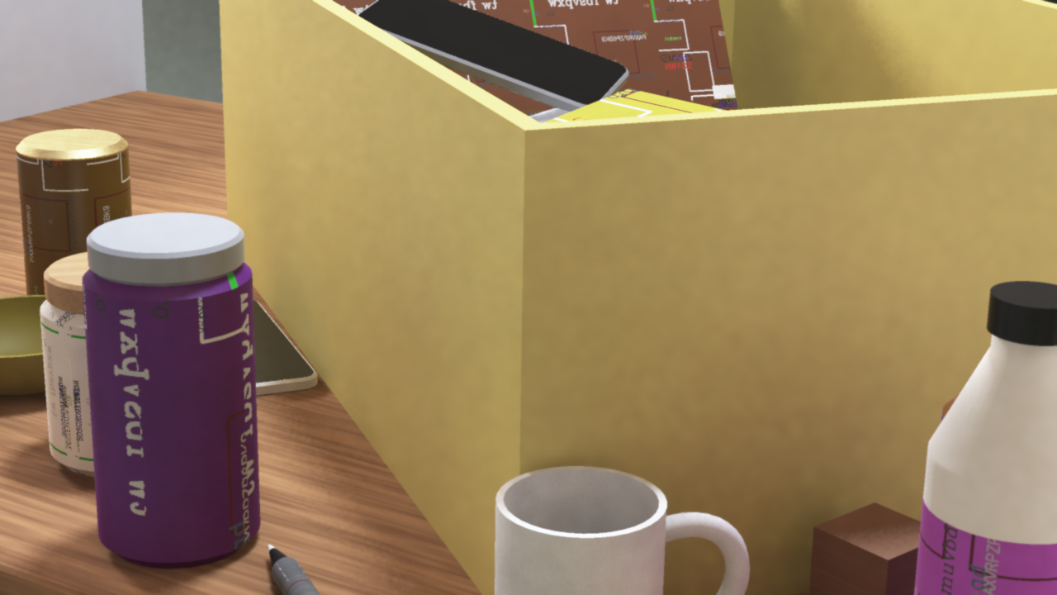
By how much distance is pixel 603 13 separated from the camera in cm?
123.4

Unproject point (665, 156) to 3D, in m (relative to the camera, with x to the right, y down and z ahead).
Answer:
(0.054, -0.056, 0.718)

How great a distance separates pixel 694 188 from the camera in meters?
0.727

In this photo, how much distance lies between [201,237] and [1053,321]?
0.379m

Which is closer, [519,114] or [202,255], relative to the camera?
[519,114]

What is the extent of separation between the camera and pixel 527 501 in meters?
0.733

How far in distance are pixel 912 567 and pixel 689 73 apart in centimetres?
56.7

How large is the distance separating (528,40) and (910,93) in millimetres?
254

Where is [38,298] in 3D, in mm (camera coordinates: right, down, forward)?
(-294, 1, 1083)

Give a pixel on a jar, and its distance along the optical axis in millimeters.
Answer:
(172, 388), 787 millimeters

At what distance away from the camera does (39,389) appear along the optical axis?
1007mm

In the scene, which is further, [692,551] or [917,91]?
[917,91]

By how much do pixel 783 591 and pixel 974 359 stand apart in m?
0.134

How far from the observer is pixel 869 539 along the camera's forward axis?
29.67 inches

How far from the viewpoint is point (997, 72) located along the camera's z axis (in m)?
1.060

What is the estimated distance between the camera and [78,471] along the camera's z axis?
3.000ft

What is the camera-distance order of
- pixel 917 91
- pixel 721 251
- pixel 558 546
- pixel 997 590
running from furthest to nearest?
pixel 917 91 > pixel 721 251 > pixel 558 546 > pixel 997 590

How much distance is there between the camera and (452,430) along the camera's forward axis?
0.820 m
